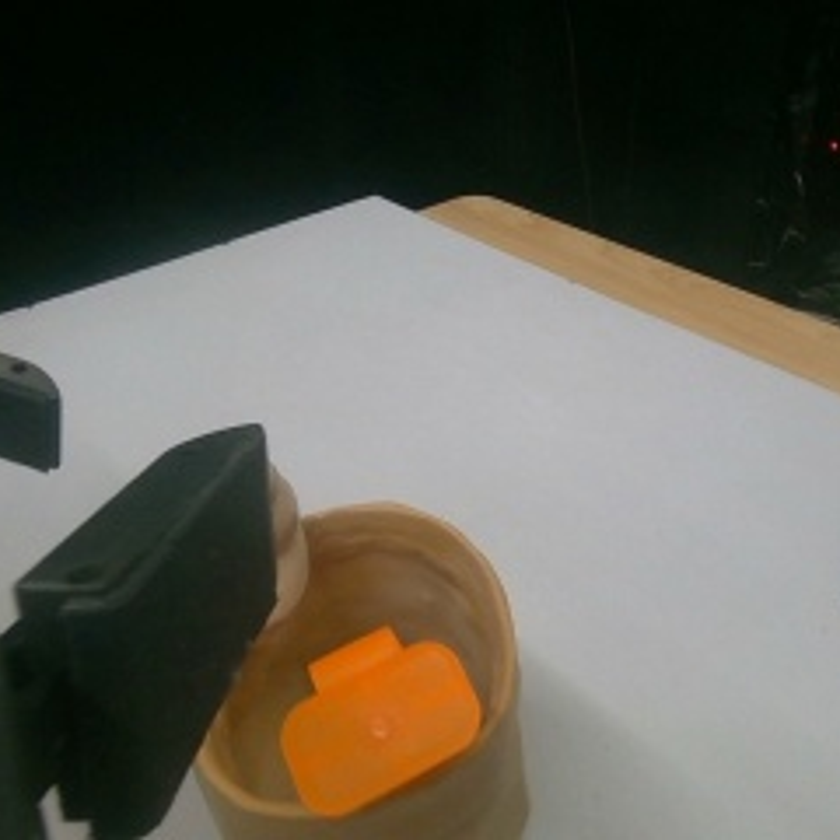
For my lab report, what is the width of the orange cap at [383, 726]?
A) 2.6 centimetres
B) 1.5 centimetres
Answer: A
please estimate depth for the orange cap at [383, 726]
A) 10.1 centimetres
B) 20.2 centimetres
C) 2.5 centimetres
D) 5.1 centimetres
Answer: A
